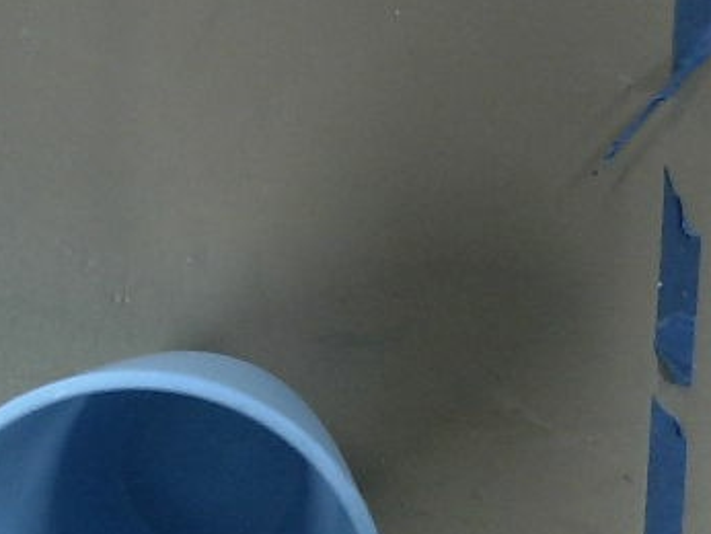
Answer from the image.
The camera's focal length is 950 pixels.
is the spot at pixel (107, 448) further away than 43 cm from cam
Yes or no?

no

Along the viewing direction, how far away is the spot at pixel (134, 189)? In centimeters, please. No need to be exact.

24 cm

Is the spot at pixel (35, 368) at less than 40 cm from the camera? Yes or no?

yes

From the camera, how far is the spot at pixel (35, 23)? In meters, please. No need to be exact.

0.24 m

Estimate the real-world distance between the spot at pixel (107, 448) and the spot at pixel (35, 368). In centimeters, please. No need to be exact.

3 cm

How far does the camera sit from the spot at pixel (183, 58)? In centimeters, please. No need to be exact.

24 cm

